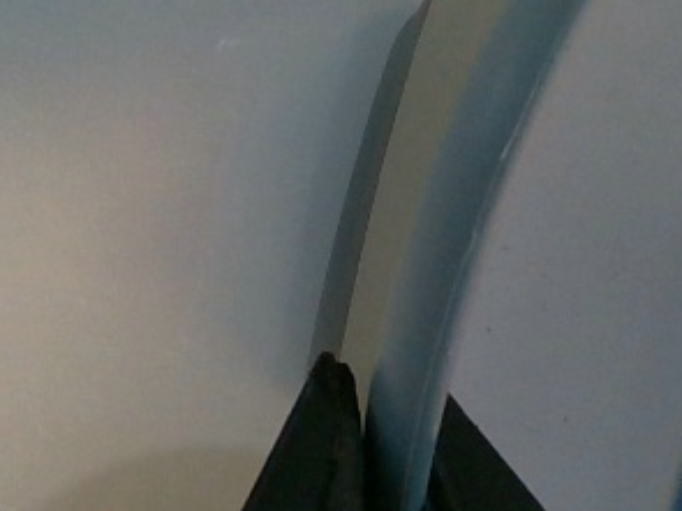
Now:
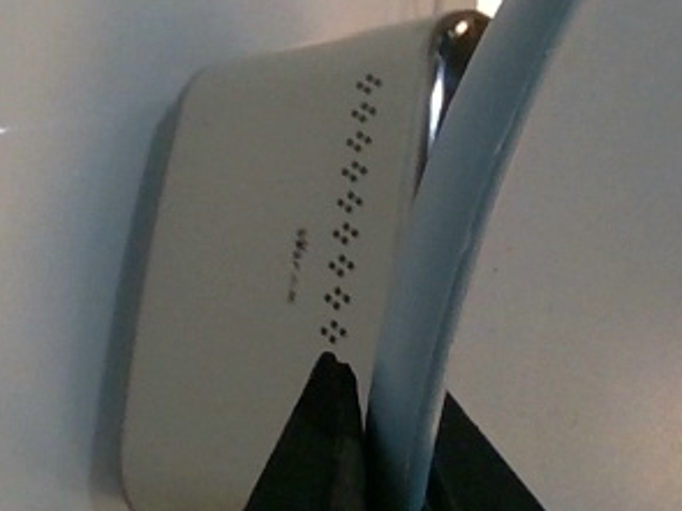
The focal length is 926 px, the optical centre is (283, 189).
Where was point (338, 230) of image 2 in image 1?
hidden
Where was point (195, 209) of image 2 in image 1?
[434, 115]
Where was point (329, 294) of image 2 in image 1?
hidden
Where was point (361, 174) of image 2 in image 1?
hidden
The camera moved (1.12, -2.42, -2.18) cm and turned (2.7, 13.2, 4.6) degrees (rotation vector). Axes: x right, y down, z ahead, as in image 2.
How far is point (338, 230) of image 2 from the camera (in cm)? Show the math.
In image 1: hidden, so can't triangulate
Depth ≈ 36.3 cm
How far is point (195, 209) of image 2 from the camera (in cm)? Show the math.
In image 1: (434, 115)
Lens distortion: small
With the camera's turn undone = (434, 115) rotated by (-2.7, -13.2, -4.6) degrees = (215, 156)
Shift in y = 156 − 209 = -53 px
Pixels from centre = 156 − 189 = -33 px
Depth = (focal length × move down − pixels from centre × move ahead) ÷ shift = (926 × (-2.42) − (-33) × (-2.18)) ÷ (-53) = (-2240.92 − 71.94) ÷ (-53) = -2312.86 ÷ (-53) = 43.6 cm
